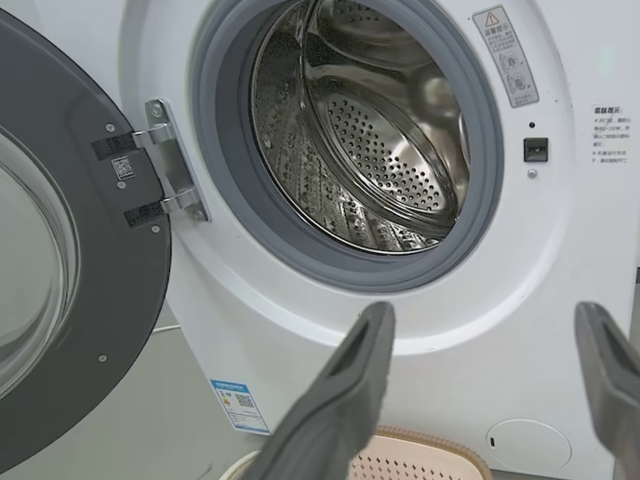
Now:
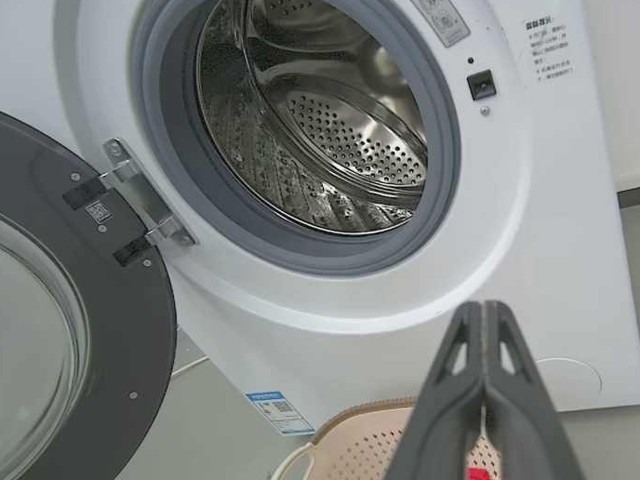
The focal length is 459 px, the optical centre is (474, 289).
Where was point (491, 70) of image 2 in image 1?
[549, 138]
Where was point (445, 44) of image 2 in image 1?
[512, 103]
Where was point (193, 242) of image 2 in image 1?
[205, 218]
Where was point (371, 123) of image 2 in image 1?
[403, 143]
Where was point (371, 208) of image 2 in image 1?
[382, 224]
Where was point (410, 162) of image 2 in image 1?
[431, 189]
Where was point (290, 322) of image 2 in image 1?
[280, 320]
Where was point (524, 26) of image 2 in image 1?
[592, 109]
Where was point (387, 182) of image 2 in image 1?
[404, 203]
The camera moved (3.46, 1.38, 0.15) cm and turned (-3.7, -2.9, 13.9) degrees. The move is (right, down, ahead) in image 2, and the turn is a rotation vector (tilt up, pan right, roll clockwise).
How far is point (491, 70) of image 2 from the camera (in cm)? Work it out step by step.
Match in image 1: (549, 138)
Lens distortion: small
With the camera's turn undone = (549, 138) rotated by (3.7, 2.9, -13.9) degrees = (531, 86)
Disparity in x = 531 - 491 = 40 px
Pixels from centre = 531 - 474 = 57 px
Depth = (focal length · move right - pixels from centre · move ahead) / disparity = (459 · 3.46 - 57 · 0.15) / 40 = (1588.14 - 8.55) / 40 = 1579.59 / 40 = 39.5 cm
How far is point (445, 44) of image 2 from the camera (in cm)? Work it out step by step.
Match in image 1: (512, 103)
Lens distortion: small
With the camera's turn undone = (512, 103) rotated by (3.7, 2.9, -13.9) degrees = (486, 60)
Disparity in x = 486 - 445 = 41 px
Pixels from centre = 486 - 474 = 12 px
Depth = (focal length · move right - pixels from centre · move ahead) / disparity = (459 · 3.46 - 12 · 0.15) / 41 = (1588.14 - 1.8) / 41 = 1586.34 / 41 = 38.7 cm
